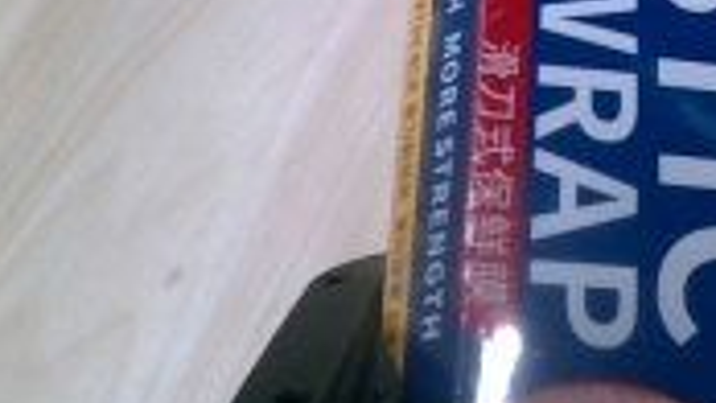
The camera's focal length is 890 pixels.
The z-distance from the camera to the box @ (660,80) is 0.088 meters.
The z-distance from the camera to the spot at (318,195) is 0.222 meters.
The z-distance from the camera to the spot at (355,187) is 0.222 meters.
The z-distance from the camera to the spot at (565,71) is 0.089 meters.
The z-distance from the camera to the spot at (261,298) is 0.221 meters.
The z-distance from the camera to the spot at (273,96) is 0.224 meters.
